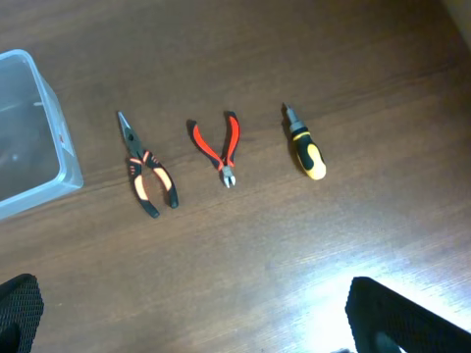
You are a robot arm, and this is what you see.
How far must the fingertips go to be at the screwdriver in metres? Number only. 0.39
